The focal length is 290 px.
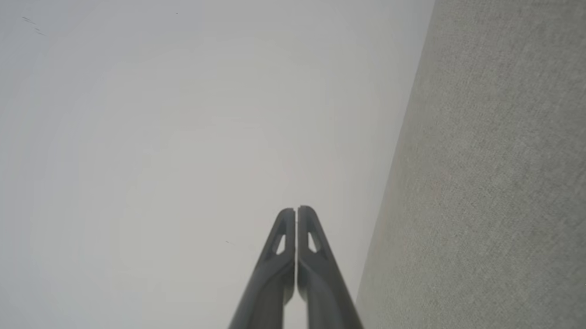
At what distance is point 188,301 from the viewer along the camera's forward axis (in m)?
0.745

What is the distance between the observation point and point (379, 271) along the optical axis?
440 mm

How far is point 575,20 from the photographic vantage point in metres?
0.142

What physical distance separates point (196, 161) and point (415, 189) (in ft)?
1.358

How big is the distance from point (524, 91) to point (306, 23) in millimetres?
376

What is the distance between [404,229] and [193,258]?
1.719ft

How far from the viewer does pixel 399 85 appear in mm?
528

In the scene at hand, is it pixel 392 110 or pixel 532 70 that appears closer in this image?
pixel 532 70

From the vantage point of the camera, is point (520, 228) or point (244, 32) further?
point (244, 32)

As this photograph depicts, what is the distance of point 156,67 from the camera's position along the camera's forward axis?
485 millimetres

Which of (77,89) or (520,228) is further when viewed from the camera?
(77,89)

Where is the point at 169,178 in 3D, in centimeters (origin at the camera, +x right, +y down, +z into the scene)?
(-25.2, 2.9, 58.1)

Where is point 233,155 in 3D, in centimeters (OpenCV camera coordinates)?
(-11.7, -1.6, 56.6)

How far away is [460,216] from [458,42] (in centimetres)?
15.3

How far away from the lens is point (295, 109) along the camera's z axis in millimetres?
534

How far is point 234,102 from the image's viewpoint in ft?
1.738

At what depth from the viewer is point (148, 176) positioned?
575mm

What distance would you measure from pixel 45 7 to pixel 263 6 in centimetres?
33.7

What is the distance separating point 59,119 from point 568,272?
67.9 cm

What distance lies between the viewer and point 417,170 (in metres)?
0.321

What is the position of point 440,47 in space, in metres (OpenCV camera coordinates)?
(0.149, -0.118, 0.290)
